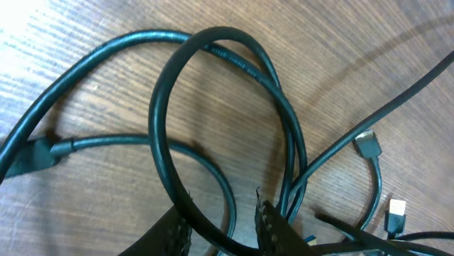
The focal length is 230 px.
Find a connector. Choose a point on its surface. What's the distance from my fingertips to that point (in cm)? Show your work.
Where the fingertips would meet: pixel (225, 210), depth ≈ 9.5 cm
Connector: pixel (366, 144), depth ≈ 17.1 cm
Forward = object depth − fingertip depth = 17.1 − 9.5 = 7.6 cm
Right of the fingertips ≈ 10.5 cm
Down from the fingertips ≈ -2.2 cm
Total distance = √(forward² + right² + down²) = √(7.6² + 10.5² + (-2.2)²) = 13.1 cm
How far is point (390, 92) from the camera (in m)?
0.181
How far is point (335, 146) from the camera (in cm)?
14.1
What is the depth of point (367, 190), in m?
0.203
